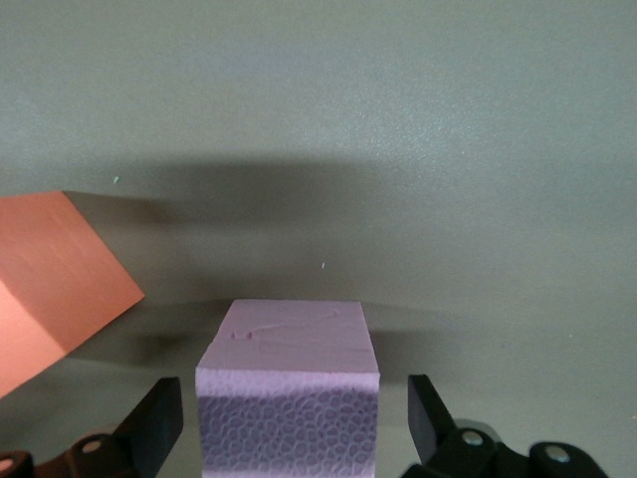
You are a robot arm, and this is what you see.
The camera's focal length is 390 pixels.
Which is horizontally closer to the image's right edge, the orange block near (65, 286) or the pink block near (289, 375)?
[a] the pink block [b] the orange block
[a] the pink block
Which side of the orange block near (65, 286) is the inner side, facing the pink block near (289, 375), in the image, right or left?
[a] left [b] right
[b] right
Which of the pink block near (289, 375) or the orange block near (65, 286) sits with a smaller gap to the image's upper border?
[a] the orange block [b] the pink block
[a] the orange block
